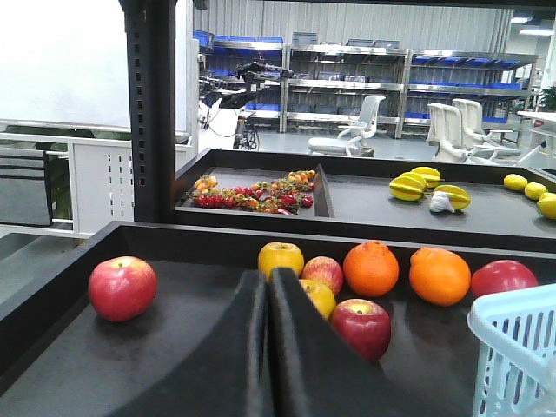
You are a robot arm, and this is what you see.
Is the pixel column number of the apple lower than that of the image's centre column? yes
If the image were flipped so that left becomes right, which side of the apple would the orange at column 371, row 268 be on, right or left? left
